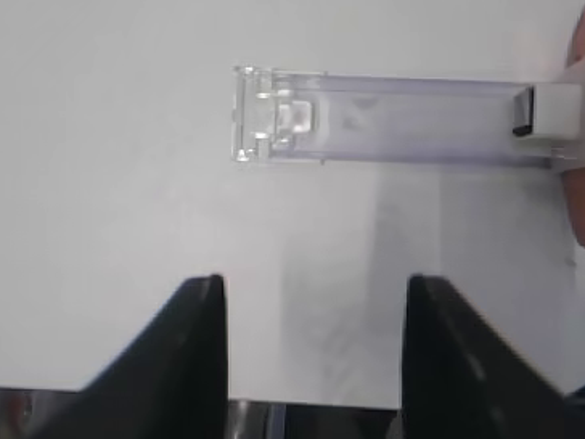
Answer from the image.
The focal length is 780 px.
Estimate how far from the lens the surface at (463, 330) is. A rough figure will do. approximately 0.10m
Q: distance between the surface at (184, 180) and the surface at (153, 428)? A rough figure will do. approximately 0.24m
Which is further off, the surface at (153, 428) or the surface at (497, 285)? the surface at (497, 285)
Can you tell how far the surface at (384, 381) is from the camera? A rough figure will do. approximately 0.31m
